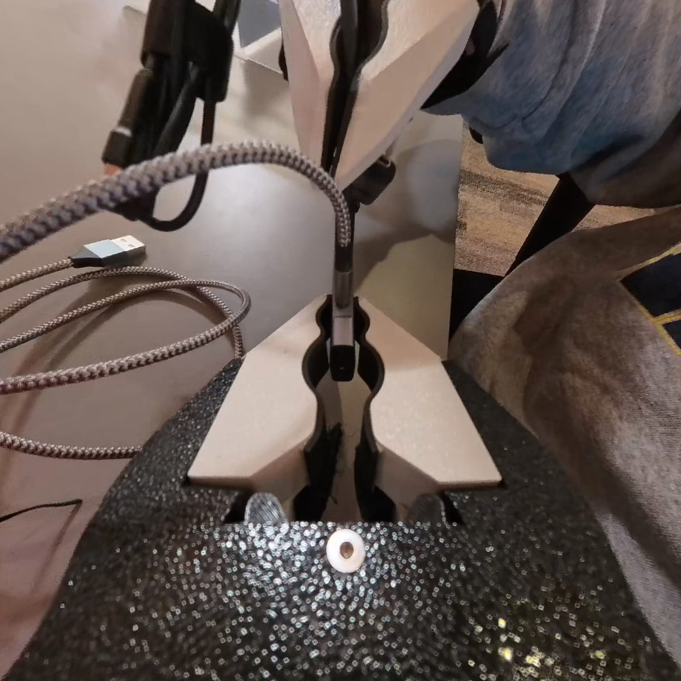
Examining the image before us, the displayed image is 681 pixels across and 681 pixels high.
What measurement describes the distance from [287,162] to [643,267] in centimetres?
25.9

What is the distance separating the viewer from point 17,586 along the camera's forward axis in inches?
4.49

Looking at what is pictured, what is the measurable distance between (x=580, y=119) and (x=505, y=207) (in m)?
1.40

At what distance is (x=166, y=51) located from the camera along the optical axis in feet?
0.26

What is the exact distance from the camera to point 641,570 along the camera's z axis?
0.588ft

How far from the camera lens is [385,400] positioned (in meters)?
0.08

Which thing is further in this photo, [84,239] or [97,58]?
[97,58]

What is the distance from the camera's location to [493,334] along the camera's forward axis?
26.8cm

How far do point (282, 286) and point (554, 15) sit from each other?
0.716 feet

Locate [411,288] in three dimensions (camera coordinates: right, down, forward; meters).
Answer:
(0.046, -0.034, 0.205)

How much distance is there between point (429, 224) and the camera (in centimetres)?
23.6

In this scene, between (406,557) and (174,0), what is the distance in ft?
0.43

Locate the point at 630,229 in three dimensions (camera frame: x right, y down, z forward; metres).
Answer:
(0.252, -0.097, 0.271)

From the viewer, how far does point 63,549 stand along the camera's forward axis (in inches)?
4.74

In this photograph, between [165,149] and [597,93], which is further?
[597,93]

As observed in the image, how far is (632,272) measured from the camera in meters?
0.22

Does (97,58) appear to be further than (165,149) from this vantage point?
Yes
